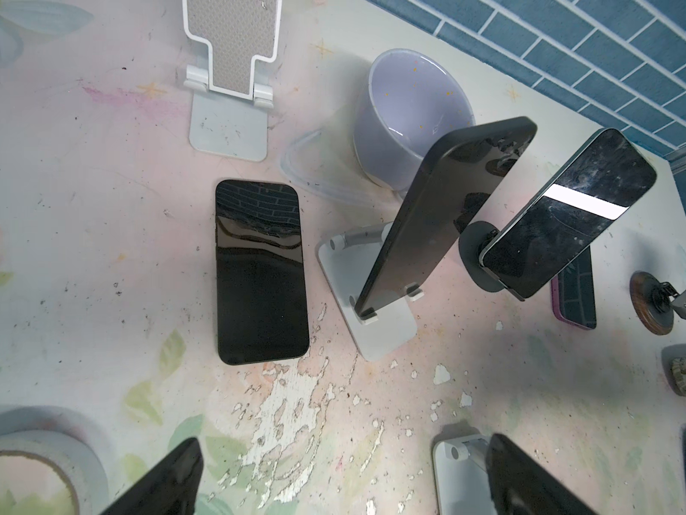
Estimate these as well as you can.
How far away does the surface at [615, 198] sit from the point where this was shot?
From the look of it, the surface at [615, 198] is 0.267 m from the camera.
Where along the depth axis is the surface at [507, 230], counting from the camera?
The scene depth at the surface at [507, 230] is 0.283 m.
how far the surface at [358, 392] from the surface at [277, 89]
Straight-line distance, the surface at [358, 392] to the surface at [277, 89]: 0.300 m.
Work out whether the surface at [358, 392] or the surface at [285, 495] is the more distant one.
Of the surface at [358, 392] and the surface at [285, 495], the more distant from the viewpoint is the surface at [358, 392].
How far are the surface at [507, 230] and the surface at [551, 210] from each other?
The segment joining the surface at [507, 230] and the surface at [551, 210] has a length of 0.040 m.
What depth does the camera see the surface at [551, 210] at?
The distance between the camera and the surface at [551, 210] comes out to 0.275 m.
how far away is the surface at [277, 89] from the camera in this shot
The surface at [277, 89] has a depth from the camera of 0.323 m.
